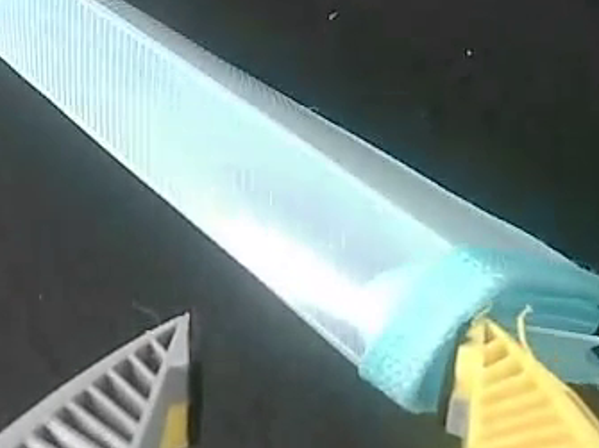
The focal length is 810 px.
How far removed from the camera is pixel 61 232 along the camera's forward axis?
35.1 cm

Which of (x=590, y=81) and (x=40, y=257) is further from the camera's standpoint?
(x=40, y=257)

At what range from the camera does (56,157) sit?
37.2 centimetres

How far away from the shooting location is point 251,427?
0.893 ft

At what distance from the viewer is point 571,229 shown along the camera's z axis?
0.246m

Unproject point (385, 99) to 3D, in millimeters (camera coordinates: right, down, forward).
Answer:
(31, -46, 298)

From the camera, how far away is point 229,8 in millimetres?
357

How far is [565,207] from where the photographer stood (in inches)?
9.82

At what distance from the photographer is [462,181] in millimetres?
268

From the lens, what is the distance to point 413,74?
29.6 cm

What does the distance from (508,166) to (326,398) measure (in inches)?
3.74

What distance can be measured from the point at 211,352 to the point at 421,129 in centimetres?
10.8

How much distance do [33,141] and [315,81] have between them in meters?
0.151

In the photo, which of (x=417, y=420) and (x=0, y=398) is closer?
(x=417, y=420)

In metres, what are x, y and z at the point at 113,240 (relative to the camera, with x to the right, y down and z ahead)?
(-0.077, 0.007, 0.335)

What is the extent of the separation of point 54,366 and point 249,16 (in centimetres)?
16.7
